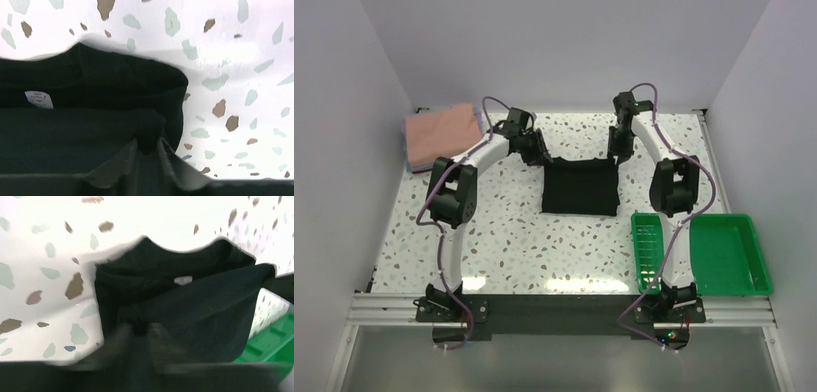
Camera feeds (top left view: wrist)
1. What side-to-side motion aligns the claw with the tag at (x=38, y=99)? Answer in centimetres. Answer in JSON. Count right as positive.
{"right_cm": -11.2}
